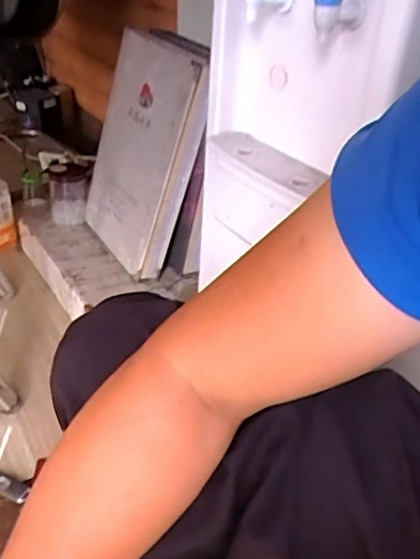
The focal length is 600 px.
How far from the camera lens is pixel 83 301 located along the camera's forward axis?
1171 millimetres

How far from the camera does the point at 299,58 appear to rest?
0.726 m

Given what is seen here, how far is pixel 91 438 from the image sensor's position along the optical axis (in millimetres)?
356

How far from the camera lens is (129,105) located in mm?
1308

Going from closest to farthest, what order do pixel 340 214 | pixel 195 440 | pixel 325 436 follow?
pixel 340 214 → pixel 195 440 → pixel 325 436

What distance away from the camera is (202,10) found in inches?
54.61

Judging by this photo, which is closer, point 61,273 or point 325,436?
point 325,436

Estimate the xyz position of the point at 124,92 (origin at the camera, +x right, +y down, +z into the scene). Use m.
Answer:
(-0.183, -0.396, 1.314)

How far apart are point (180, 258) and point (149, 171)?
0.199 m

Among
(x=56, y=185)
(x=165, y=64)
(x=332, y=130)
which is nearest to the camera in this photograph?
(x=332, y=130)

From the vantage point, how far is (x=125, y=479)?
348 millimetres

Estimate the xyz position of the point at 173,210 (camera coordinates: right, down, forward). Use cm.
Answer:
(-7.3, -13.7, 121.3)

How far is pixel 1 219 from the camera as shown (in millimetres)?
1463

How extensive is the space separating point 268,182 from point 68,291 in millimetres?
628

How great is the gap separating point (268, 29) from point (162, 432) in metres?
0.553

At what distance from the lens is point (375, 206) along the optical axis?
0.280m

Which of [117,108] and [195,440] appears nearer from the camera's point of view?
[195,440]

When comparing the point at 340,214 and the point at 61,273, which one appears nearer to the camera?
the point at 340,214

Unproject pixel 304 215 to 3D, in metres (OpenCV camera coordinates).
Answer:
(0.049, -0.033, 0.326)

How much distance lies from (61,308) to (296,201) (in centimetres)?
80.1

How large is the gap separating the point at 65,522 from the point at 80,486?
2.2cm

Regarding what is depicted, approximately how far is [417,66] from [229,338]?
1.214ft

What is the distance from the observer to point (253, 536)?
39.6cm
